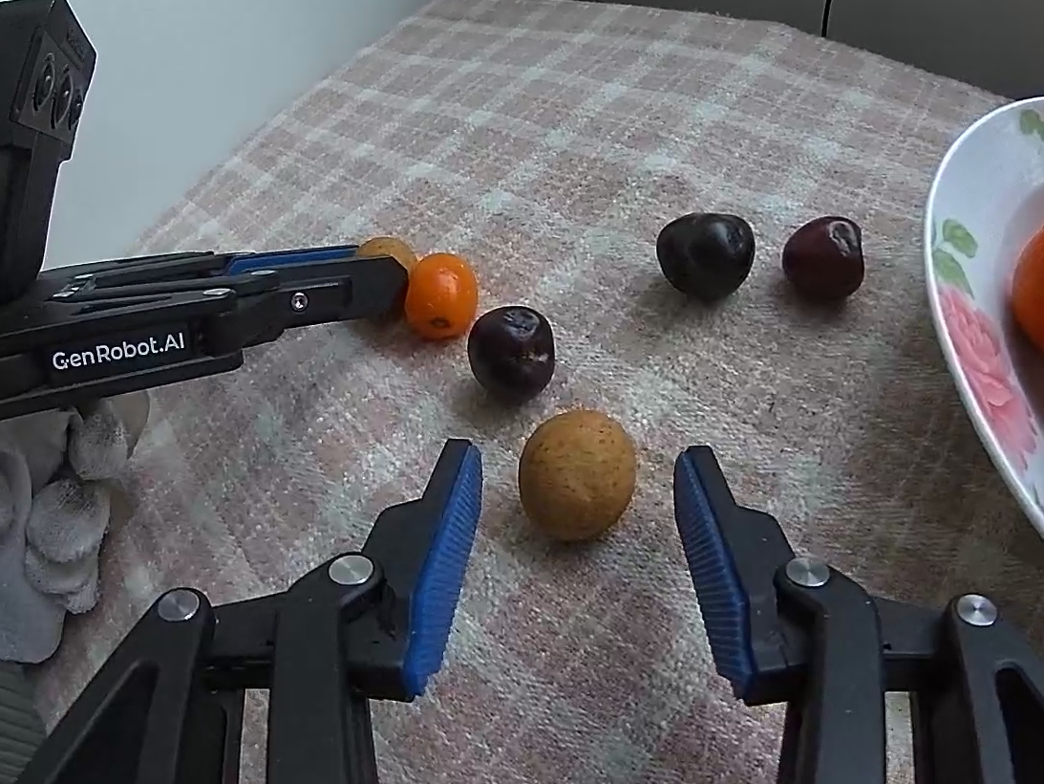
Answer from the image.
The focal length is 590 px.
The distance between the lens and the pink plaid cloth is 9 cm.
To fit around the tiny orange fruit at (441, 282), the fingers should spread 2 cm.
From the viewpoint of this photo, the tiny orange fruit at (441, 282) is 18 cm away.
